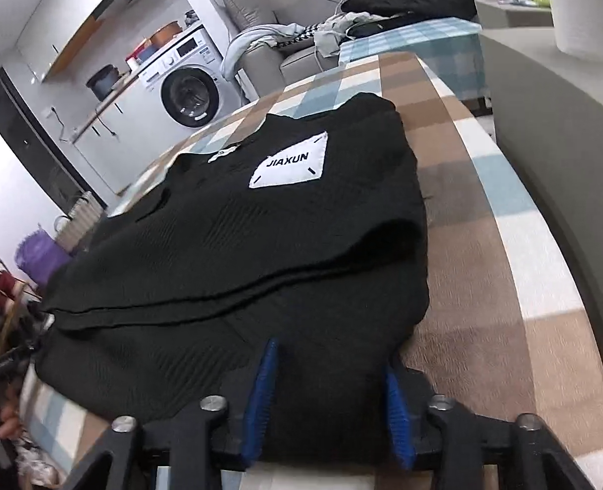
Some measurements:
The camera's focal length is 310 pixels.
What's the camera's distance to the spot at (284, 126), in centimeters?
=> Estimated at 34.5 cm.
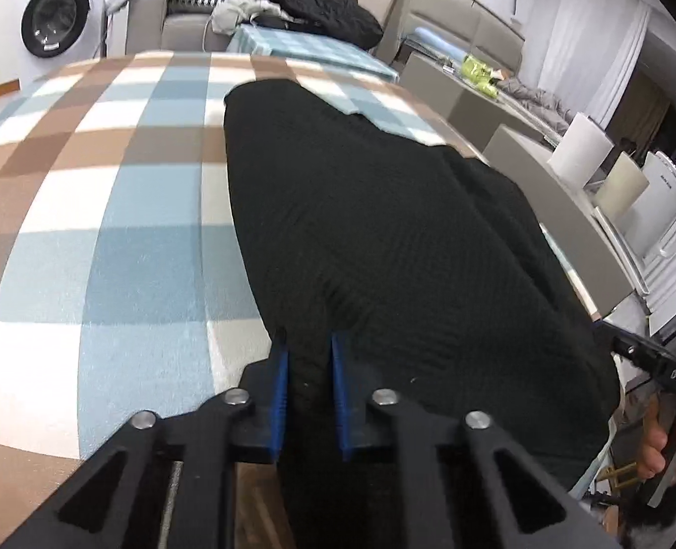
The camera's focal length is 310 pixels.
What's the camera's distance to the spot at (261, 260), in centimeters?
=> Estimated at 16.6 cm.
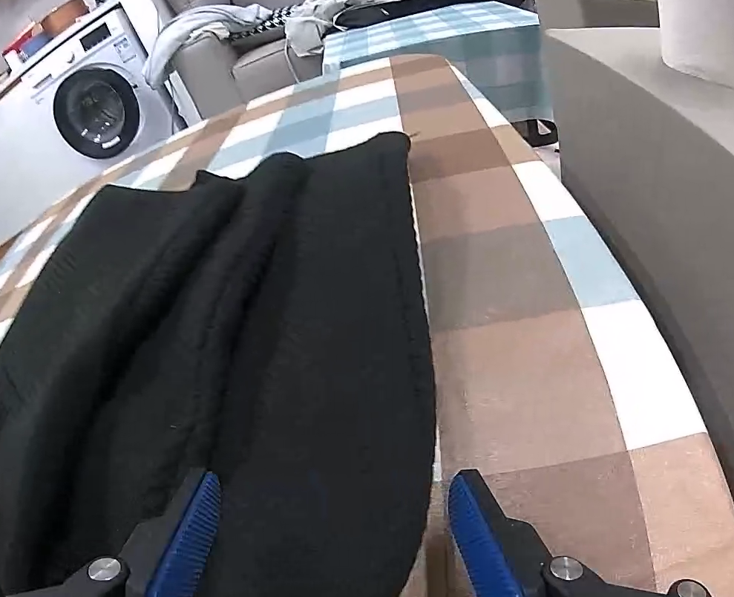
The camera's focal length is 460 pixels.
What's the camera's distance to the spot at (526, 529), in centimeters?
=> Estimated at 8.0 cm.
